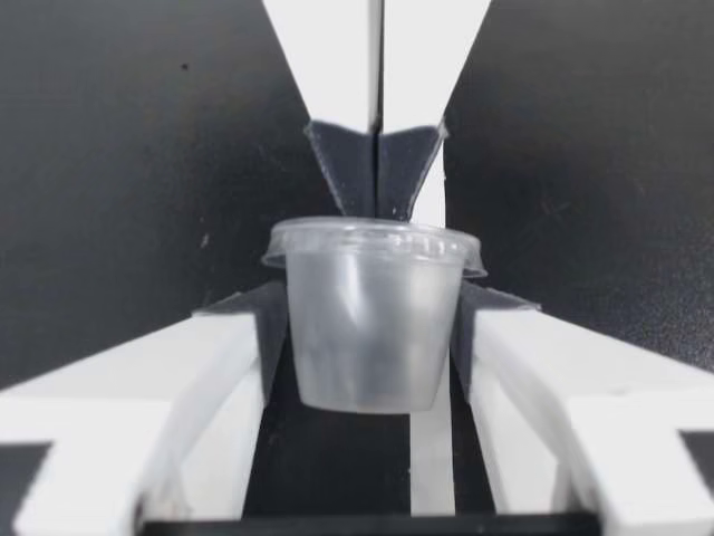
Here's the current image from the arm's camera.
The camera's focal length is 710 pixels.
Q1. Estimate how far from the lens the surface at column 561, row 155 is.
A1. 174mm

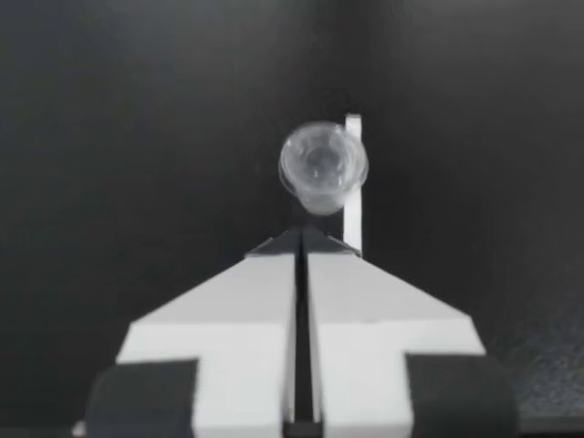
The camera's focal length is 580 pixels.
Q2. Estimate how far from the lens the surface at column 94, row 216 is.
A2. 316mm

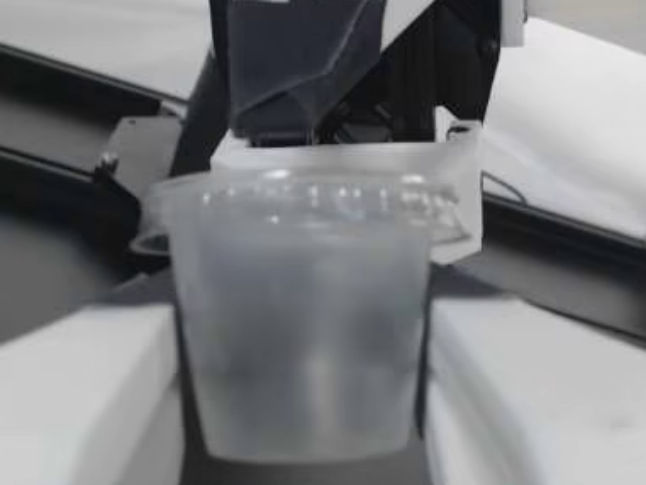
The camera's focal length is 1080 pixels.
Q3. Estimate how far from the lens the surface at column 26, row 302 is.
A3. 470mm

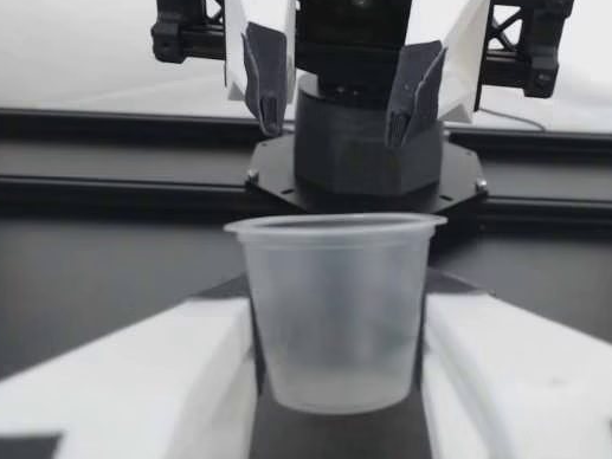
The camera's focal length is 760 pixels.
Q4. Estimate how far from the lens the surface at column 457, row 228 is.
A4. 584mm

